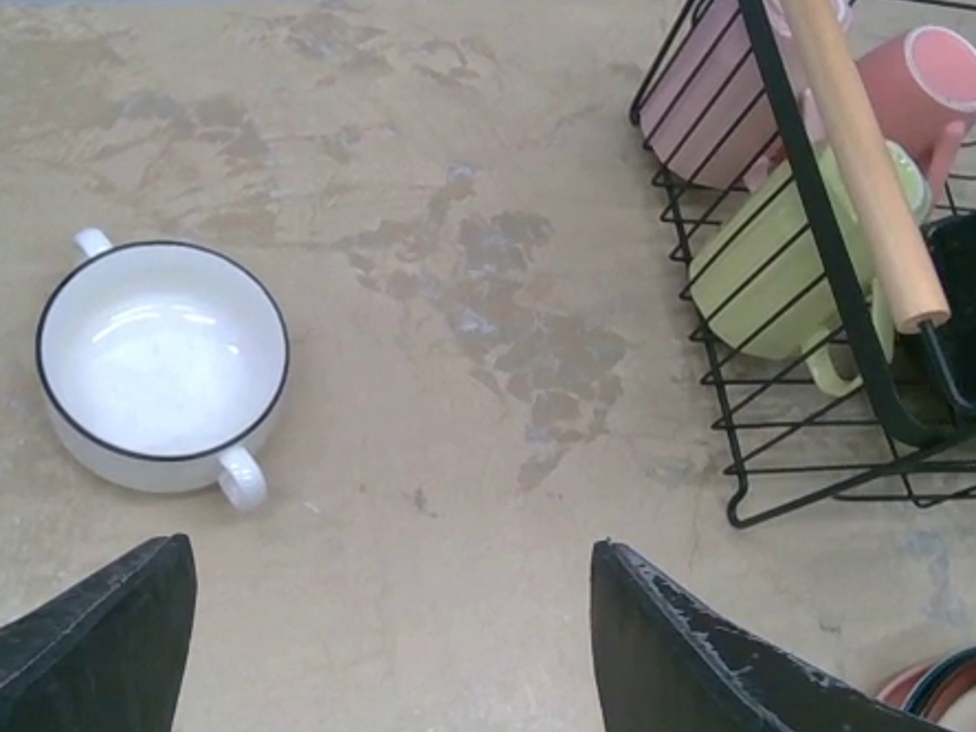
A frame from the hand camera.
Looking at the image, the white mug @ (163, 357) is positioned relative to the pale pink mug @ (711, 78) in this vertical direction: down.
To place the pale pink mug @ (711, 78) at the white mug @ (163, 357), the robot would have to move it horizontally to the left in the image.
